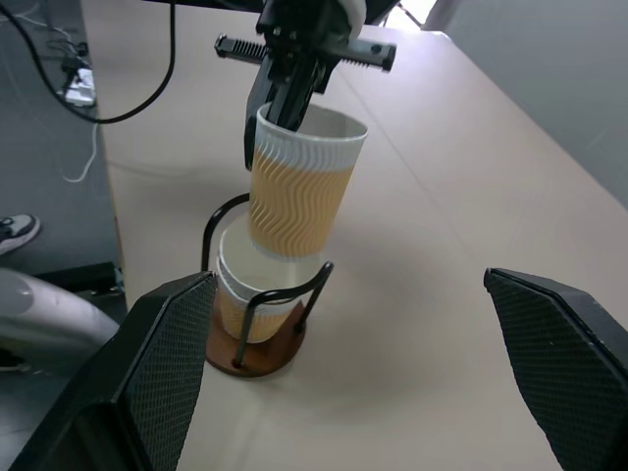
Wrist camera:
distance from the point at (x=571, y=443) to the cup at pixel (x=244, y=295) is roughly 0.21m
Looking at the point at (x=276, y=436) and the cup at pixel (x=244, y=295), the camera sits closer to the cup at pixel (x=244, y=295).
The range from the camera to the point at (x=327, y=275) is 0.26m.
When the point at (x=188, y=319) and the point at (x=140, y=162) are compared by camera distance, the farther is the point at (x=140, y=162).
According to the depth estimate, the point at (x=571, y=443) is 0.07m from the camera.
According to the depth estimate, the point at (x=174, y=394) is 0.07m from the camera.
